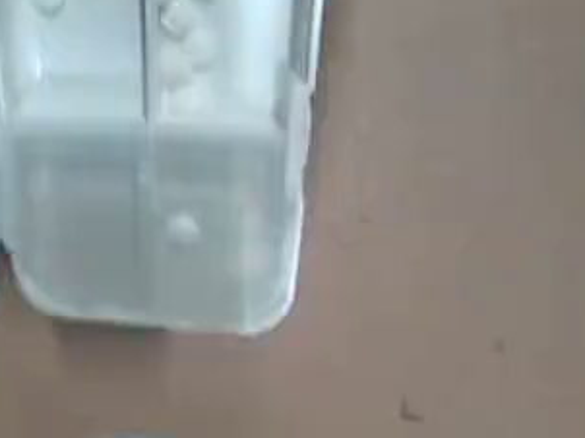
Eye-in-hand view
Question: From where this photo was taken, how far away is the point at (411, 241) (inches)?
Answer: approx. 8.9 in

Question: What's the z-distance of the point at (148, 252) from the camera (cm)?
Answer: approx. 19.1 cm

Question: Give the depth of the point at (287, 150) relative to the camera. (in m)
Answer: approx. 0.176 m

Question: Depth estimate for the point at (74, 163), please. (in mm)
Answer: approx. 179 mm

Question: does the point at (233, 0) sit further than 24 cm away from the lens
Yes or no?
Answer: no

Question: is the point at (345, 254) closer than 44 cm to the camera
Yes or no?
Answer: yes

